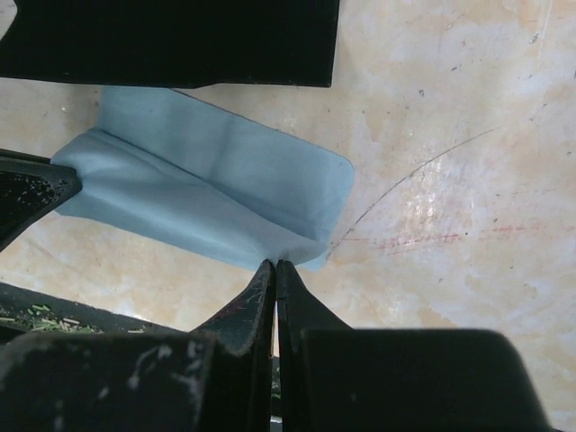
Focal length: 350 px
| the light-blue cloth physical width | 7.1 cm. |
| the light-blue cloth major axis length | 13.6 cm. |
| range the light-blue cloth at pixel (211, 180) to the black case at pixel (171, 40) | 6.7 cm. |
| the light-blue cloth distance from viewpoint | 18.4 cm. |
